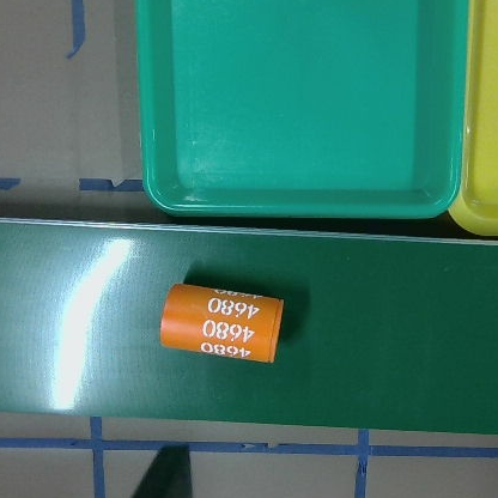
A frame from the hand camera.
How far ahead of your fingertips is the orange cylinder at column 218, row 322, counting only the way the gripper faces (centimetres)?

That'd be 22.7 centimetres.

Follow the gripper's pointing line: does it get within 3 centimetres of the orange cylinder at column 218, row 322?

no

